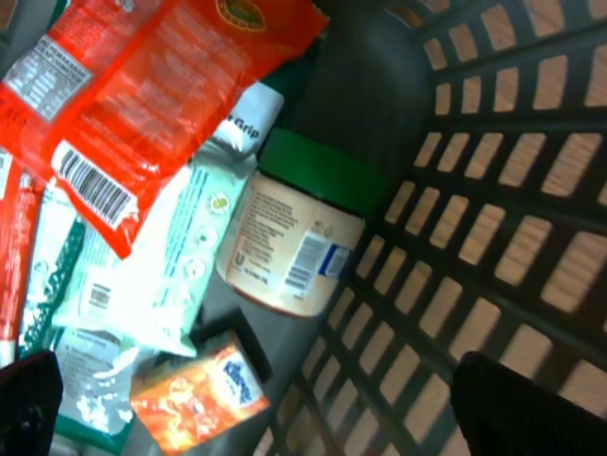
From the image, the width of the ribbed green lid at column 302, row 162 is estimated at 0.02 m.
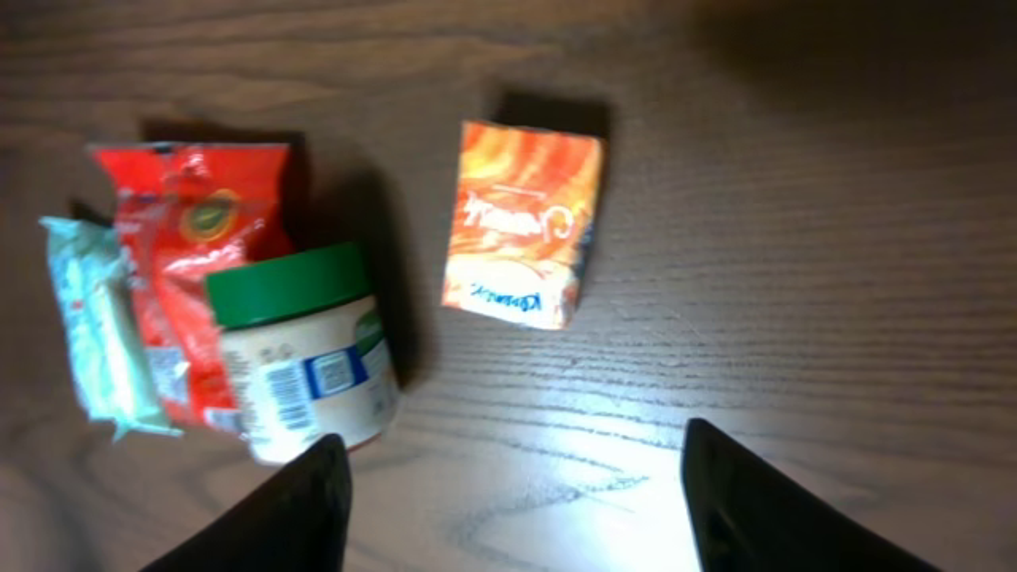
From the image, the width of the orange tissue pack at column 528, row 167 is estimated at 0.05 m.
